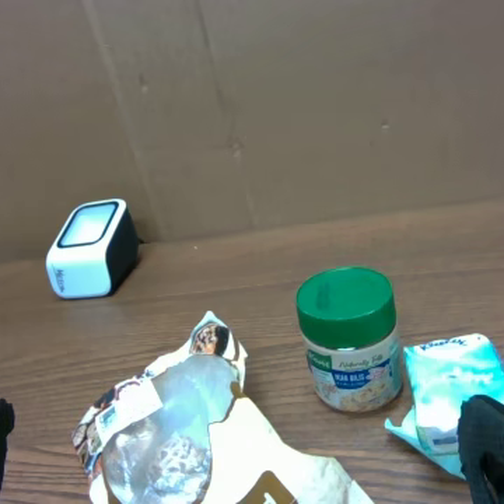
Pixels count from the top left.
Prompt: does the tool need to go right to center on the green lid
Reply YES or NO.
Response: YES

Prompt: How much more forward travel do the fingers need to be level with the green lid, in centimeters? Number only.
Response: 18.9

